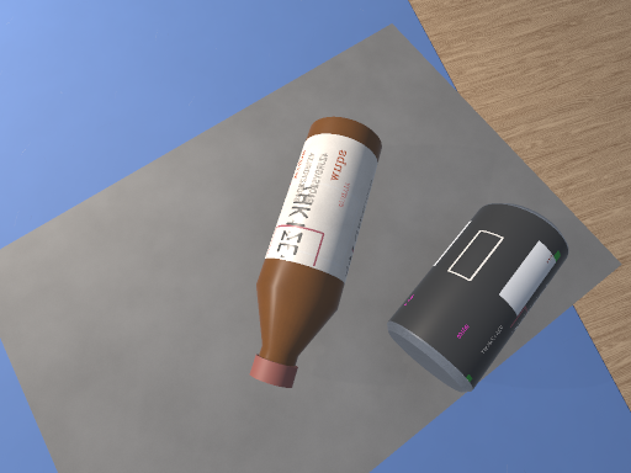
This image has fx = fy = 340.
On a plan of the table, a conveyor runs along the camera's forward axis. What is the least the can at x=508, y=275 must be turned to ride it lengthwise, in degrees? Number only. 42
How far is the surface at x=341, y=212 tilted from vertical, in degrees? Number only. 61
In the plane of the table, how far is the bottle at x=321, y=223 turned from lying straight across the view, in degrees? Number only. 73
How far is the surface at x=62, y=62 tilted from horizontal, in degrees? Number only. 0
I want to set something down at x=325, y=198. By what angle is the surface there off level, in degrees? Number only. 3
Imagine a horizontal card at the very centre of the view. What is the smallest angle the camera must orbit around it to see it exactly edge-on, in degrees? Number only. 74
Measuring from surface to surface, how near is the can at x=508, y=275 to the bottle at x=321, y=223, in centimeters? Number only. 4
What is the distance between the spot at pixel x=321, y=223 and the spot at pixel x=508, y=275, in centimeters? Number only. 12
